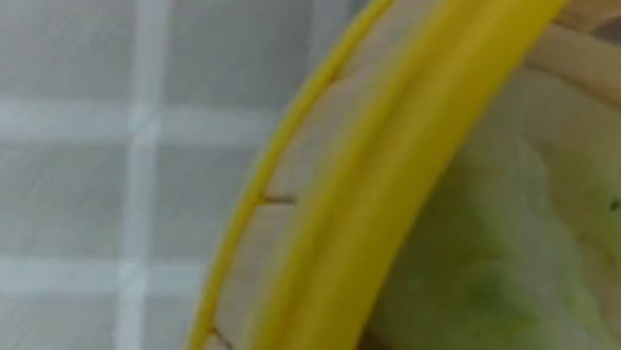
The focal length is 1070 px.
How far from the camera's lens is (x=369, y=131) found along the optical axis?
8.9cm

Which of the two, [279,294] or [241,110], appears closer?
[279,294]

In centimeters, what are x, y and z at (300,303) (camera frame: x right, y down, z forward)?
(-0.1, 1.1, 8.8)

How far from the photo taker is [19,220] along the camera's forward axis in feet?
0.919

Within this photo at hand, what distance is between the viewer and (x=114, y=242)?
0.920 feet

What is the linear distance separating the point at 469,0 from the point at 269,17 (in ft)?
0.696

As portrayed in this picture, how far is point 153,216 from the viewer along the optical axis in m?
0.283

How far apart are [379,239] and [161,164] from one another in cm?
20.4

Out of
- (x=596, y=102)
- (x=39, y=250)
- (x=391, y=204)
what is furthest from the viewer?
(x=39, y=250)

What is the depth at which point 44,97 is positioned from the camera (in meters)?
0.285

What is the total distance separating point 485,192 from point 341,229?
0.033 metres

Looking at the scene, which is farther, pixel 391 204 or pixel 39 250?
pixel 39 250

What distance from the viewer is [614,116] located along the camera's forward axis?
0.130 m

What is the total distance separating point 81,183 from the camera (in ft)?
0.929

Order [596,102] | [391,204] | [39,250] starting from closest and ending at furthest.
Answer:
[391,204] < [596,102] < [39,250]

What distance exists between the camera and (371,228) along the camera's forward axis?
0.087 metres

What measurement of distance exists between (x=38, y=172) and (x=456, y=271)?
0.189 meters

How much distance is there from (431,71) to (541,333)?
0.138 feet

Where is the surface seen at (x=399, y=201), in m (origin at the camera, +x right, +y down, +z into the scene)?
(0.007, 0.002, 0.088)

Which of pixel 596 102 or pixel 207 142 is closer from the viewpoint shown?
pixel 596 102

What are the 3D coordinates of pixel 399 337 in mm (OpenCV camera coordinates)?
(10, 18, 118)

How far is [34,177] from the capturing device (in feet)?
0.926

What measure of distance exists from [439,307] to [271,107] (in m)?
0.182
